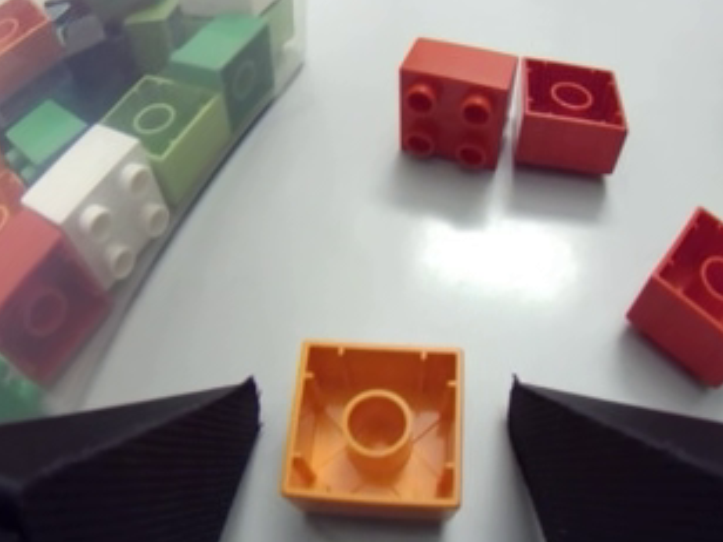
What's the z-distance of point column 531, row 400 from the camera? Give it in centimeters. A rough figure will do. Answer: Approx. 10 centimetres
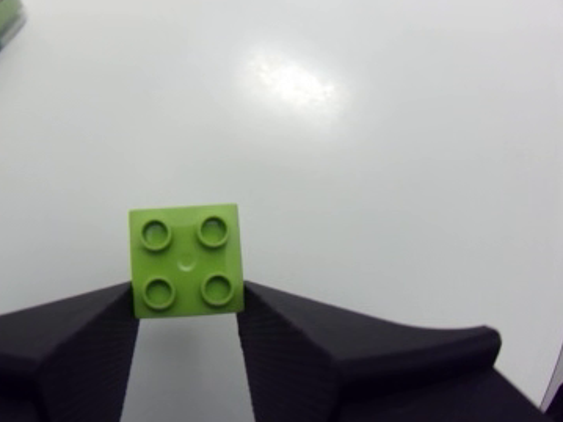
What's the z-distance of point column 383, row 55 from the camera? Give it in centimeters. A rough figure will do. Answer: Approx. 22 centimetres
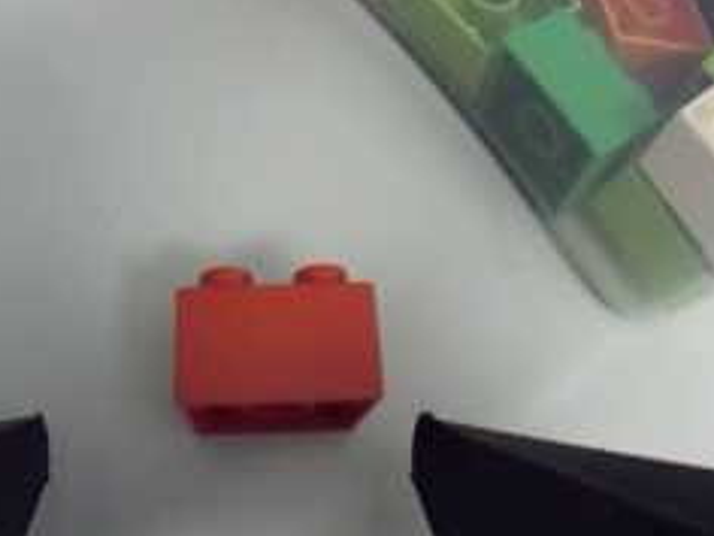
What's the z-distance of point column 355, row 422 from the camera? Give it in centimeters. A rough figure will do. Answer: Approx. 13 centimetres
